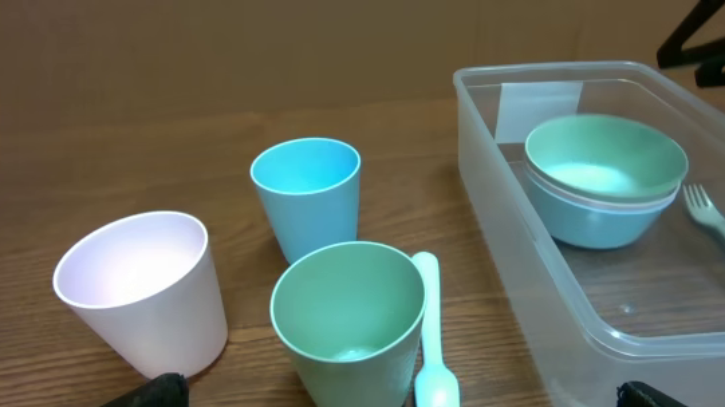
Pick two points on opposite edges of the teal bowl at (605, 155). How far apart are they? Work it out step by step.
True span: about 12.0 cm
Edge pixels: (526, 148), (688, 168)
Span in the image = sqrt((688 - 526)^2 + (168 - 148)^2) = 163 px
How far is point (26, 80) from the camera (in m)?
0.510
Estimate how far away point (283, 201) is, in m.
0.280
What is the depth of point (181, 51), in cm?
51.7
